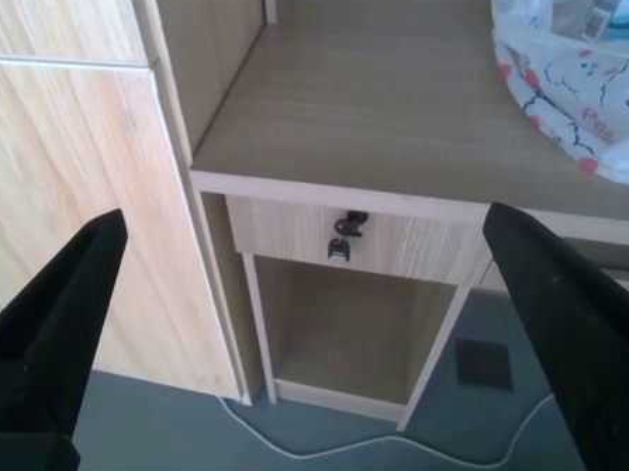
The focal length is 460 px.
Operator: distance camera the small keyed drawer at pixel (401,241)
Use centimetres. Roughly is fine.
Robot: 51 cm
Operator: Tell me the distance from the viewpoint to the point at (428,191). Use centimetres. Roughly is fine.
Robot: 45 cm
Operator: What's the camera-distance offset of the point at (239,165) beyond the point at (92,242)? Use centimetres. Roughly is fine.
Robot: 37 cm
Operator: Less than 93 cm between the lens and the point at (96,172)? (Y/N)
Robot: Y
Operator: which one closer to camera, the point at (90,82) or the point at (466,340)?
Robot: the point at (90,82)
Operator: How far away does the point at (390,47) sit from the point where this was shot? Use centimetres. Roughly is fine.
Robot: 61 cm
